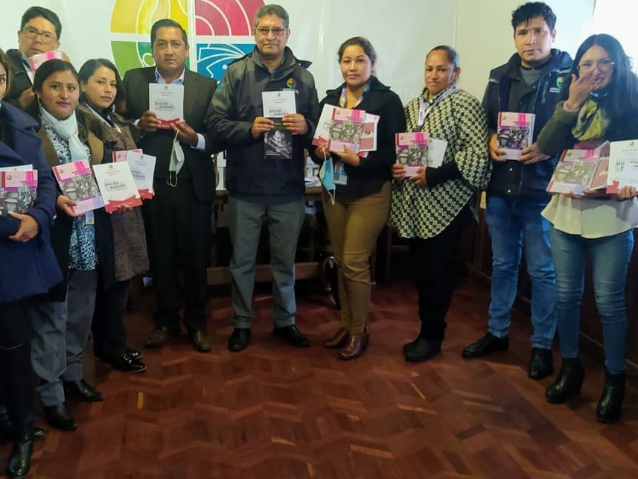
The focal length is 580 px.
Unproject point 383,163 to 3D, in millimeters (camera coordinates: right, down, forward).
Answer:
(305, -364, 2805)

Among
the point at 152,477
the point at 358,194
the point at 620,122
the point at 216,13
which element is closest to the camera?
the point at 152,477

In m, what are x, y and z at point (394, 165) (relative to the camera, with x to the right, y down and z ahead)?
(0.35, -0.35, 2.81)

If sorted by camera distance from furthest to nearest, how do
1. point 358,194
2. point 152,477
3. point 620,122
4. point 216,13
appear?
point 216,13, point 358,194, point 620,122, point 152,477

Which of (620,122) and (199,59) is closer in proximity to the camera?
(620,122)

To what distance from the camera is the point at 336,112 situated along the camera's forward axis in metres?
2.72

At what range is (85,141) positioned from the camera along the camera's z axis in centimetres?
226

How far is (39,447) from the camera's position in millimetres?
2115

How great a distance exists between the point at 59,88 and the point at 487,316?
9.30ft

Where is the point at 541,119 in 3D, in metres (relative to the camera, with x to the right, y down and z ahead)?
(0.99, -0.54, 2.69)

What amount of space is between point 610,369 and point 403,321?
127 cm

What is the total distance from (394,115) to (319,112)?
384 mm

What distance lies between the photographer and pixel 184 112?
2852 millimetres

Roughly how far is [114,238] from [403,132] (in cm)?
142

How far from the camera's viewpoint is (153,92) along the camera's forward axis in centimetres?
265

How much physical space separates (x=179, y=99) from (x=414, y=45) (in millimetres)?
2494

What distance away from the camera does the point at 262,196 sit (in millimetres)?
2918

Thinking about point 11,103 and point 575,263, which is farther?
point 575,263

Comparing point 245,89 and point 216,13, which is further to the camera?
point 216,13

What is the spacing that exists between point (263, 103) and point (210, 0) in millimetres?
1839

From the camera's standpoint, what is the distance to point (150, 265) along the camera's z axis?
3016mm

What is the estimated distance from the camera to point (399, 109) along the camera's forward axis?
2.82m

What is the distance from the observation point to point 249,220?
296 cm
